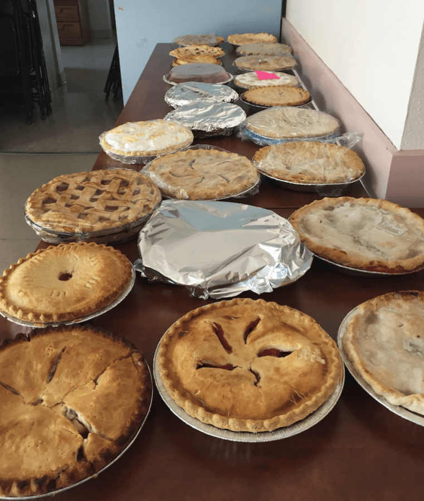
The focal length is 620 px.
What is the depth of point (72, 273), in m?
1.01
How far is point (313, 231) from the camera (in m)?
1.12
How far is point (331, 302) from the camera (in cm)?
100.2
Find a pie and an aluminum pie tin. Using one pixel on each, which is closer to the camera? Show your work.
Pie: pixel (248, 364), depth ≈ 85.1 cm
Aluminum pie tin: pixel (247, 435), depth ≈ 75.3 cm
Comparison: 75.3 < 85.1
Closer: aluminum pie tin
